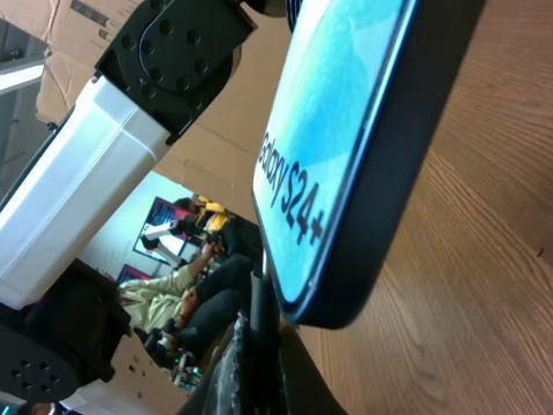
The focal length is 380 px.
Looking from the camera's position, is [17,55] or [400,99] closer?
[400,99]

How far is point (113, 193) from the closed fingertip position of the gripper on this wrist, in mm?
179

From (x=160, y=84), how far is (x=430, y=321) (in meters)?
0.39

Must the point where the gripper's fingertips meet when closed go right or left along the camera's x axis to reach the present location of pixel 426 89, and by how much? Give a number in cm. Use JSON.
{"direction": "right", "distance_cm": 1.6}

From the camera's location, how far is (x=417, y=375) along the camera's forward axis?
0.42 metres

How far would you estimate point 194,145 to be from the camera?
0.83m

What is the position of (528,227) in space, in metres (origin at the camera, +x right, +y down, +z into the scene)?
(0.251, 0.020, 0.372)

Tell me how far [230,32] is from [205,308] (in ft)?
6.33

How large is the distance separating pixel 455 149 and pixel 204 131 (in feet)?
1.67

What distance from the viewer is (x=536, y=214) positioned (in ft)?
1.21

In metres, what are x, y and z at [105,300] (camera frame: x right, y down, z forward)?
(-0.150, 0.081, 0.324)

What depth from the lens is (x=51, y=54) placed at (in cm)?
72.9

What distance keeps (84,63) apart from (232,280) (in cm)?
167.7

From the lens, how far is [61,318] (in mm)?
284

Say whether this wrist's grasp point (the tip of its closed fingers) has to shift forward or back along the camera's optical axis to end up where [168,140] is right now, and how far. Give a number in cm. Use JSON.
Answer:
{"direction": "forward", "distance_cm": 12.6}

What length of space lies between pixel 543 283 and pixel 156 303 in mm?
2102

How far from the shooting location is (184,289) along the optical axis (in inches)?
90.27

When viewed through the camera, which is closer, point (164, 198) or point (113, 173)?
point (113, 173)

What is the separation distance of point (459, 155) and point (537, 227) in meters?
0.19

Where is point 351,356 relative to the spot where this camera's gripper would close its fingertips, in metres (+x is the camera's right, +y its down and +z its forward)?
(0.111, 0.184, 0.452)

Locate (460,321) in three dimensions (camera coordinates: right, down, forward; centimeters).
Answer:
(19.6, 12.1, 39.8)

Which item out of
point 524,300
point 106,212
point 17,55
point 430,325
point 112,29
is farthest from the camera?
point 17,55

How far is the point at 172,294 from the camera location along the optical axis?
2251 mm

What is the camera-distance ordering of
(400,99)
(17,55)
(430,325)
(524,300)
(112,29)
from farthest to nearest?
(17,55), (112,29), (430,325), (524,300), (400,99)

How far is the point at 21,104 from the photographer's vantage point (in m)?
3.73

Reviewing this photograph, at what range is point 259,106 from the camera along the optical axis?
0.78 m

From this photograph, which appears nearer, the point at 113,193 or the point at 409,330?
the point at 113,193
